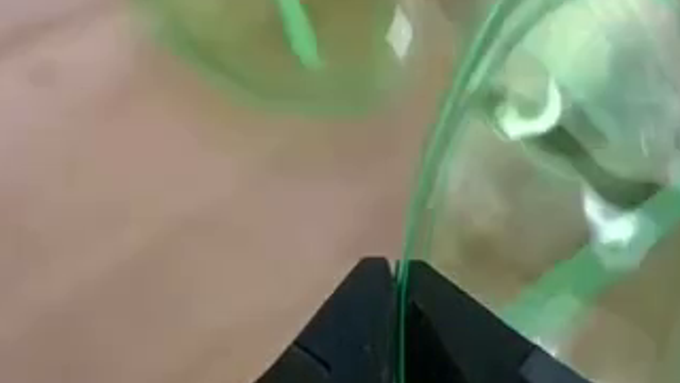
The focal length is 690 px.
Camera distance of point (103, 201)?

around 10.5 inches

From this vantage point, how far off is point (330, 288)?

around 11.8 inches

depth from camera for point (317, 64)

around 12.9 inches

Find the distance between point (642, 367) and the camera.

around 12.8 inches

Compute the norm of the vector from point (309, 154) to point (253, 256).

around 2.2 inches

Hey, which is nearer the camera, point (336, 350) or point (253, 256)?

point (336, 350)

